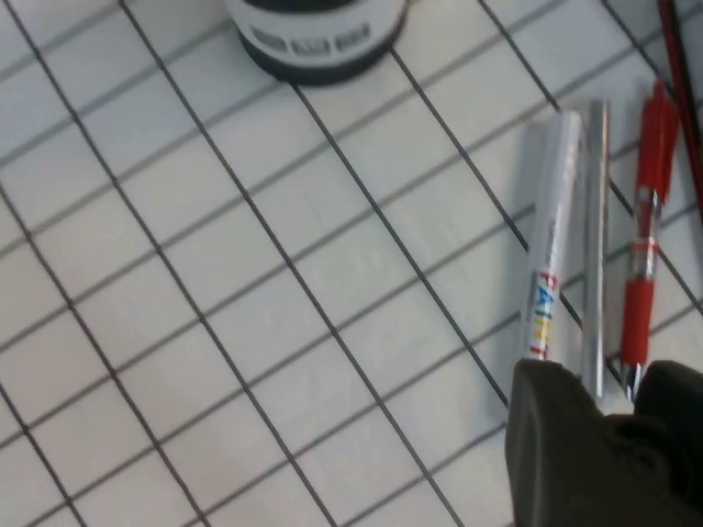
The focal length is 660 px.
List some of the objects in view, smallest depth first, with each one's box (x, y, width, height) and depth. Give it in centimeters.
black and white container: [227, 0, 181, 85]; 26.6 cm
white paint marker: [518, 111, 64, 249]; 29.8 cm
red pen: [621, 81, 58, 320]; 29.8 cm
dark red stick: [658, 0, 45, 222]; 30.5 cm
silver metal rod: [581, 100, 29, 302]; 30.6 cm

